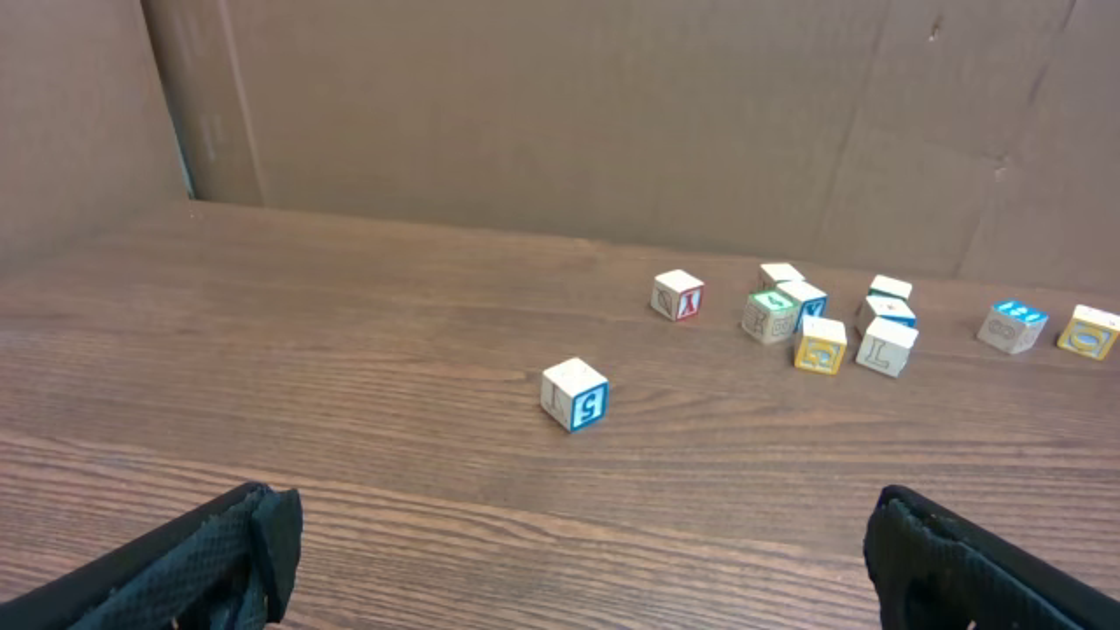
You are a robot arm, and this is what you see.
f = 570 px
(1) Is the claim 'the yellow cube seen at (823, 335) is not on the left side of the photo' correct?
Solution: yes
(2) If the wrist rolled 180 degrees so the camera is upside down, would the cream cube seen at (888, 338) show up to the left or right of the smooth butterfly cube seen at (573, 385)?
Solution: left
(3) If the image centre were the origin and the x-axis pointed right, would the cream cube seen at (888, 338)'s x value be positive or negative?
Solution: positive
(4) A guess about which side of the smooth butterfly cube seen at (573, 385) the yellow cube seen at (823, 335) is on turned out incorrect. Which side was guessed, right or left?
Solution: left
